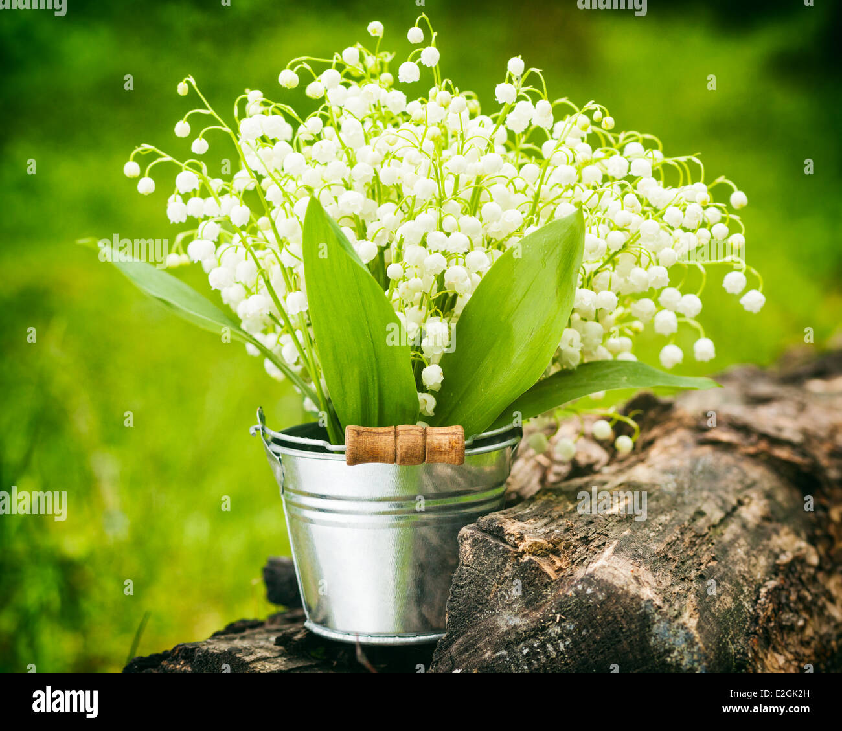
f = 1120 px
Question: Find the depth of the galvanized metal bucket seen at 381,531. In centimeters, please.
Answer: 41.0 cm from the camera.

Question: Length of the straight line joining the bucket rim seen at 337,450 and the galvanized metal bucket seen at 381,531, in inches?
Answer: That's roughly 1.3 in.

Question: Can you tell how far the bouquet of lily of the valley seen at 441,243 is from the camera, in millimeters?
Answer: The bouquet of lily of the valley seen at 441,243 sits about 386 mm away.

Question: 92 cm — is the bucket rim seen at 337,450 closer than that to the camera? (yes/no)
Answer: Yes

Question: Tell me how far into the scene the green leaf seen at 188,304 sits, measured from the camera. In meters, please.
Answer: 0.440 m from the camera.

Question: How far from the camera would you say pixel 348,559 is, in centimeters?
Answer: Depth: 41.7 cm.

